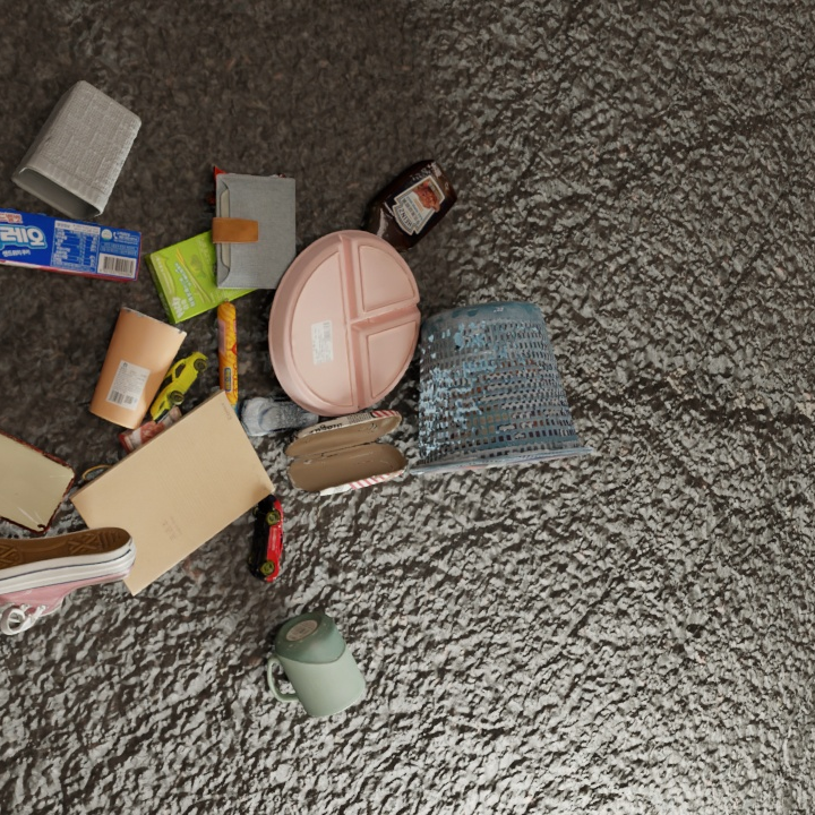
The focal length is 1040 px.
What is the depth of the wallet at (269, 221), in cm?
119.6
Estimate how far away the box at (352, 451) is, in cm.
128.1
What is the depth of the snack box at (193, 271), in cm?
121.4
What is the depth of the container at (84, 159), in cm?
110.3
